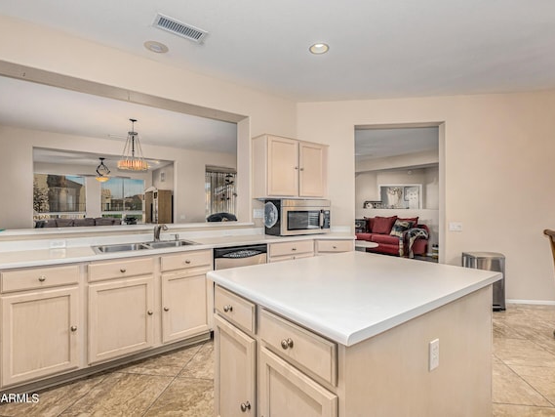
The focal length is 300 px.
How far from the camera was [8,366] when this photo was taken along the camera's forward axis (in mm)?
1890

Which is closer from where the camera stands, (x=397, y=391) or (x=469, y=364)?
(x=397, y=391)

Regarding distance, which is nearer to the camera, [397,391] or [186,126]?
[397,391]

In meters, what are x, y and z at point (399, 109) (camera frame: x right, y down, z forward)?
(1.64, -1.33, 4.02)

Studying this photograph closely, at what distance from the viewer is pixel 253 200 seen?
3.69m

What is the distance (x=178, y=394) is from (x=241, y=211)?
7.05 ft

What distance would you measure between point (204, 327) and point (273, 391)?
67.6 inches

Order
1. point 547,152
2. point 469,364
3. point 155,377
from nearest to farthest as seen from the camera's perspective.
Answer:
point 469,364, point 155,377, point 547,152

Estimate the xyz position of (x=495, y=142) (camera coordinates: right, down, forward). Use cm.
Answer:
(282, -86, 383)

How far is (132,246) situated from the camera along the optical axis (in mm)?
2832

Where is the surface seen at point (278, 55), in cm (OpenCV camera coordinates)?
(1, -144, 283)

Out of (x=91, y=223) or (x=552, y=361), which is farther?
(x=91, y=223)

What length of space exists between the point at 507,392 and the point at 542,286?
8.29 ft

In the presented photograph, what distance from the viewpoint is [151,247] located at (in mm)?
2797

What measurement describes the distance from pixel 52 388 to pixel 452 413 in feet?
8.01

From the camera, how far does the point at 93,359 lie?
2155 mm

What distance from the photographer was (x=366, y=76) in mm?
3308

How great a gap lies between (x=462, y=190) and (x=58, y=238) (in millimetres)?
4501

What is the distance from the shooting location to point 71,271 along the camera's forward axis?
208cm

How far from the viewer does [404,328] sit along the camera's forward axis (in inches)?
39.8

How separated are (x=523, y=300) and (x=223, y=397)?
4.09 m

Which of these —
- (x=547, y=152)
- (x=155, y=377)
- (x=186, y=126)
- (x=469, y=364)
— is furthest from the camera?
(x=186, y=126)

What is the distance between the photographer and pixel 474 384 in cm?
133
